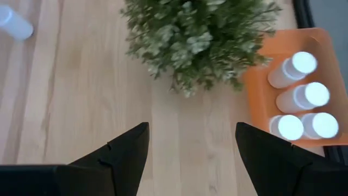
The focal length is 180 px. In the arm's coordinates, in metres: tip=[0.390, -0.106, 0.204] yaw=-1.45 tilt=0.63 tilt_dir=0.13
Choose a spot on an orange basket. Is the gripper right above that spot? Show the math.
Orange basket: pixel (255, 81)
Where the gripper would land: (182, 142)
Offset right in the picture ≈ 0.126 m
Offset up in the picture ≈ 0.100 m
Picture right, in the arm's axes = (cos(yaw), sin(yaw)) = (cos(-1.45), sin(-1.45)) = (0.121, -0.993)
Picture up, in the arm's axes = (-sin(yaw), cos(yaw)) = (0.993, 0.121)
Move = offset right · picture right + offset up · picture up = 0.126 · (0.121, -0.993) + 0.100 · (0.993, 0.121) = (0.115, -0.113) m
Target = tip + move = (0.390, -0.106) + (0.115, -0.113) = (0.505, -0.219) m
Distance to move = √(0.115² + (-0.113)²) = 0.161 m
Lined up (within 0.02 m)? 0.161 ≥ 0.02, so no
